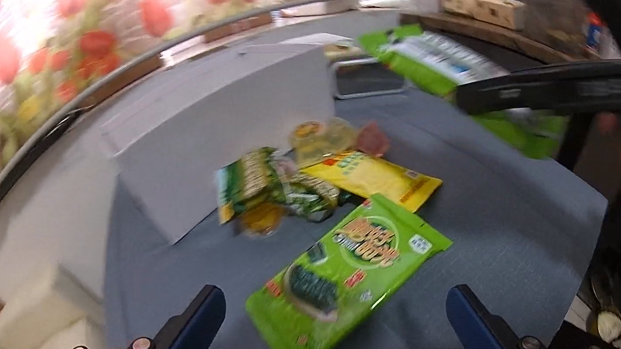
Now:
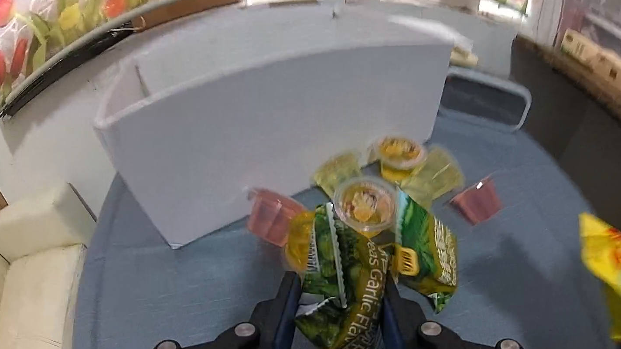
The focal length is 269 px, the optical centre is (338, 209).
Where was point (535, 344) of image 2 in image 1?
[451, 214]
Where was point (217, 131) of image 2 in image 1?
[188, 146]
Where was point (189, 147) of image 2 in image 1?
[173, 160]
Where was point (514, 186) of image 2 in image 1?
[407, 126]
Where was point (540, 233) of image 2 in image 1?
[435, 148]
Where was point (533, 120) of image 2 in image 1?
hidden
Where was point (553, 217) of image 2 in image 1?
[446, 136]
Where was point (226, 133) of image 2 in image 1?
[193, 146]
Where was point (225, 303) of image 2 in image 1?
[219, 257]
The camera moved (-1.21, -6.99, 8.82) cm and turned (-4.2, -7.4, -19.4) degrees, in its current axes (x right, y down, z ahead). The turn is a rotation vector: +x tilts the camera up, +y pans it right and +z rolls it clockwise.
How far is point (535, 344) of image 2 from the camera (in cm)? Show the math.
In image 1: (451, 214)
Lens distortion: too large to triangulate
Estimated depth ~ 13.9 cm
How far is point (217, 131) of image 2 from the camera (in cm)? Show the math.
In image 1: (188, 146)
Lens distortion: too large to triangulate
Estimated depth ~ 14.6 cm
